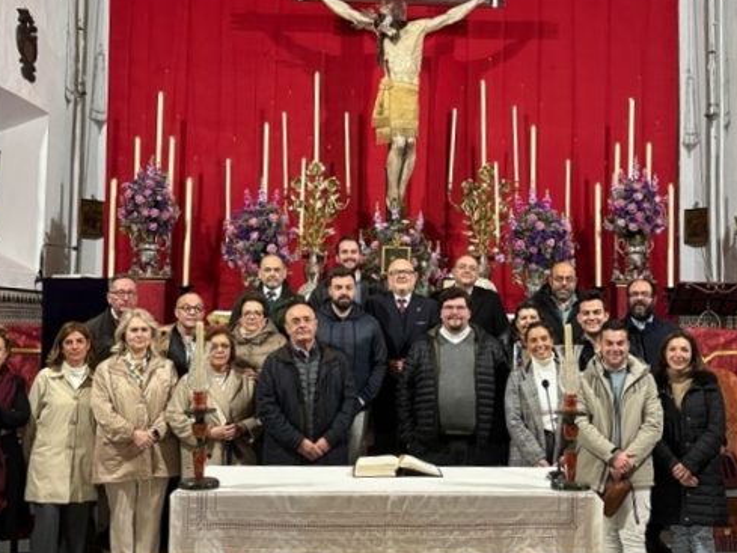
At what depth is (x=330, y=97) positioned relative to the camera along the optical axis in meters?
8.98

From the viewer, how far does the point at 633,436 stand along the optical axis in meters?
4.71

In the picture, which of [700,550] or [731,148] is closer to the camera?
[700,550]

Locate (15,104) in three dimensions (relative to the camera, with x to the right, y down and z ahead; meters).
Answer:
(-2.72, -1.33, 7.97)

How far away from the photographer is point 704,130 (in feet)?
28.9

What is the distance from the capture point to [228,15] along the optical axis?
29.5ft

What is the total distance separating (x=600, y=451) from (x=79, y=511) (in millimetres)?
2666

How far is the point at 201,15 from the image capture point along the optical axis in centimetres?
898

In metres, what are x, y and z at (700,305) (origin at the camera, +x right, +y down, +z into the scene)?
(2.22, 0.19, 6.69)

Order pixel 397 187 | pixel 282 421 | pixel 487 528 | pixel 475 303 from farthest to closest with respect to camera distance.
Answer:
pixel 397 187
pixel 475 303
pixel 282 421
pixel 487 528

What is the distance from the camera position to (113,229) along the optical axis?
7912mm

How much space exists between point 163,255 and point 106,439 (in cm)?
320

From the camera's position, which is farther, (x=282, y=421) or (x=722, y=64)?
(x=722, y=64)

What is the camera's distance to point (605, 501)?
469cm

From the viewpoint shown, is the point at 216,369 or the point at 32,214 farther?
the point at 32,214

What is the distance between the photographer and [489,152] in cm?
891

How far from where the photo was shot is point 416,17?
891cm

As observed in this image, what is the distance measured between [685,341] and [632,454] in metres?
0.63

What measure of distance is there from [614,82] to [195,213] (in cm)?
387

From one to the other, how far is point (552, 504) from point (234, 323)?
7.51 ft

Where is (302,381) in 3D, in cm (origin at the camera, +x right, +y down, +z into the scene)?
(-31, 50, 480)

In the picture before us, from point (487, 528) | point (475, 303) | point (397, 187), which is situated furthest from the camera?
point (397, 187)

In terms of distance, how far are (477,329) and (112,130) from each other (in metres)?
5.06
